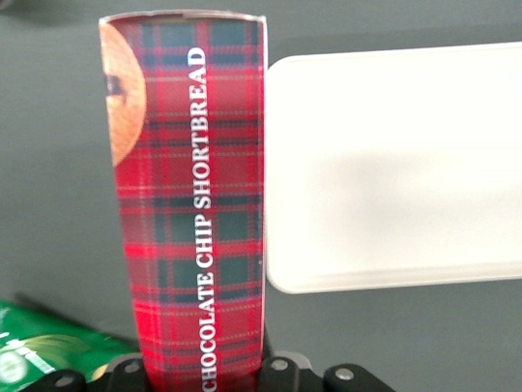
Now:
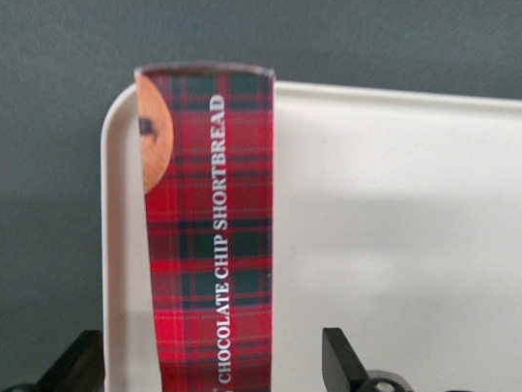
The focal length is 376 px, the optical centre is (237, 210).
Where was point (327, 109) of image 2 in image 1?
[367, 64]
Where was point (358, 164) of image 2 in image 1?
[385, 90]
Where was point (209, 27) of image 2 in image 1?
[306, 31]
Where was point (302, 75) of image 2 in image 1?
[353, 49]
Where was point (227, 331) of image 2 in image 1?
moved
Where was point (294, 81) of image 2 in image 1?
[349, 52]
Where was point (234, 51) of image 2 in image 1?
[319, 41]
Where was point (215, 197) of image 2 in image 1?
moved
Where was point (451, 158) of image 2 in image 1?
[434, 81]
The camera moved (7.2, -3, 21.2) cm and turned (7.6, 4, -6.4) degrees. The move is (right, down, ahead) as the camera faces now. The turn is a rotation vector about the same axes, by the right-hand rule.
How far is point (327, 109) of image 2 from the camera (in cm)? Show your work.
Match in image 1: (367, 64)
Lens distortion: small
Without the rotation = (367, 64) rotated by (-7.6, -4, 6.4) degrees = (346, 134)
Shift in y = 134 − 109 = 25 px
Pixels from centre = 134 − 210 = -76 px
Depth = (focal length × move down − pixels from centre × move ahead) ÷ shift = (376 × (-3) − (-76) × 21.2) ÷ 25 = (-1128 − (-1611.2)) ÷ 25 = 483.2 ÷ 25 = 19.3 cm
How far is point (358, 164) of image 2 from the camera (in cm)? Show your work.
Match in image 1: (385, 90)
Lens distortion: small
Without the rotation = (385, 90) rotated by (-7.6, -4, 6.4) degrees = (361, 160)
Shift in y = 160 − 164 = -4 px, too small to triangulate
Depth by eye ≈ 19.8 cm
